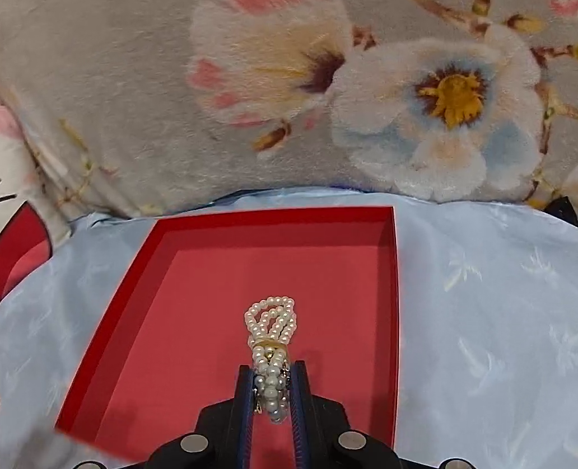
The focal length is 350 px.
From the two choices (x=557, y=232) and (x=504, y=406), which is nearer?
(x=504, y=406)

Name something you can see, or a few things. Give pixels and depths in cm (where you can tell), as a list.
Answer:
- red tray (136, 318): 30.8 cm
- pale blue bedspread (522, 361): 21.4 cm
- pearl bracelet (270, 339)

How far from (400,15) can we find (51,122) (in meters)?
0.473

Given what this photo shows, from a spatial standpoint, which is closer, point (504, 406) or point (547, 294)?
point (504, 406)

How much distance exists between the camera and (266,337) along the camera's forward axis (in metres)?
0.135

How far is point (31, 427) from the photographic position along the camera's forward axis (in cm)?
23.4

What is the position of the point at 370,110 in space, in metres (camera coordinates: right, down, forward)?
(0.081, -0.125, 0.325)

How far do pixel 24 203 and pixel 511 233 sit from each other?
66.2cm

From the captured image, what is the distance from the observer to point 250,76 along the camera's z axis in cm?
32.5

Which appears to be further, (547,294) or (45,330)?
(45,330)

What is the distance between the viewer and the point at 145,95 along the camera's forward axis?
36.2 centimetres

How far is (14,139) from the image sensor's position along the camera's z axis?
460 mm

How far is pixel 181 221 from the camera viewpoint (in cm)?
35.6

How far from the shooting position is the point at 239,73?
0.325 m

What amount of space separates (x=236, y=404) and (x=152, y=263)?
0.934 ft

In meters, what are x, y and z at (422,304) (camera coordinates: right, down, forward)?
(0.113, 0.055, 0.272)

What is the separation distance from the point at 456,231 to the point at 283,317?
250 mm

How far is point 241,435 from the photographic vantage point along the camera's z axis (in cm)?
7.6
